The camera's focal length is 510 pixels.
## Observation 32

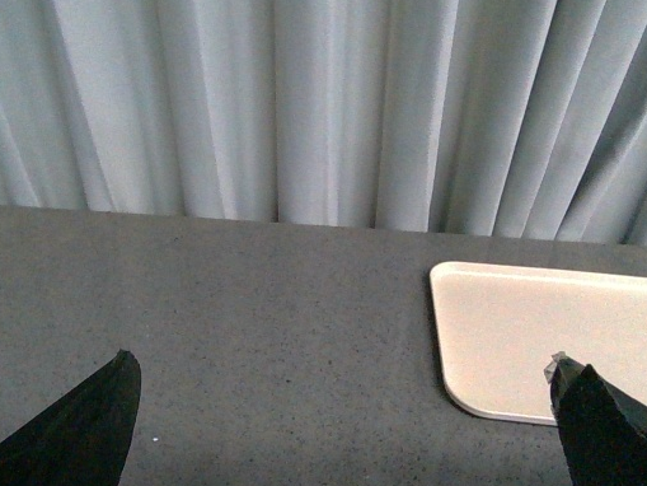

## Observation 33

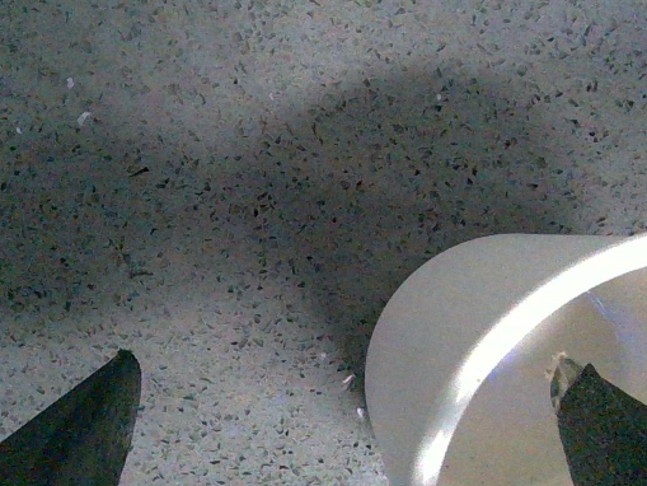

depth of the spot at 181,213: 15.0 centimetres
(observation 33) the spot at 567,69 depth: 15.8 centimetres
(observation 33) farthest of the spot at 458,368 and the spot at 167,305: The spot at 167,305
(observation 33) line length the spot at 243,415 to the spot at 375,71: 11.1 centimetres
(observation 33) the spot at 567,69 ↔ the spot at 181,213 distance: 12.4 centimetres
